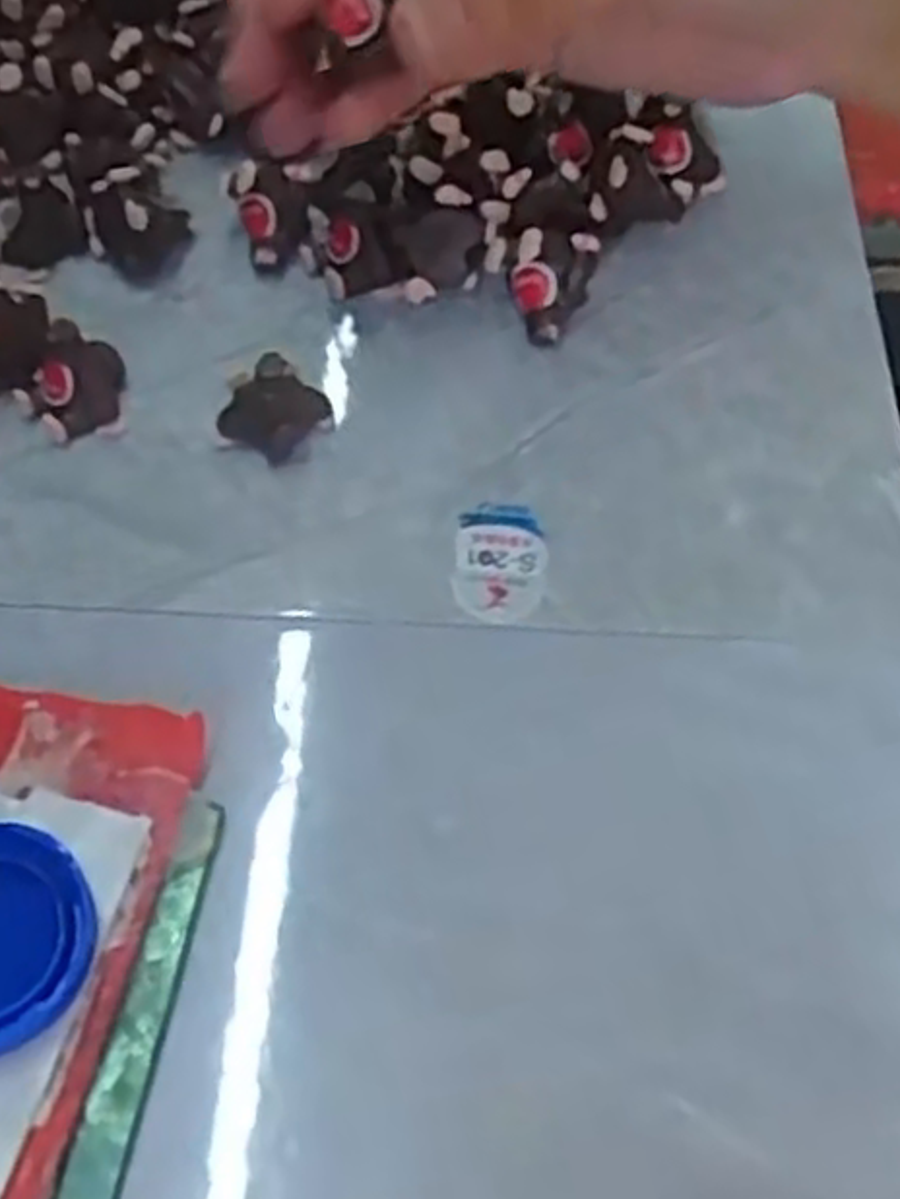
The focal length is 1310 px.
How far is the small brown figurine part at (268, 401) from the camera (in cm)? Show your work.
Opposite edges: (259, 358), (334, 425)
True size ≈ 2.1 cm
Size in pixels = √((334 − 259)² + (425 − 358)²) = 101 px
Depth = focal length × true size / size in pixels = 1310 × 2.1 / 101 = 27.2 cm
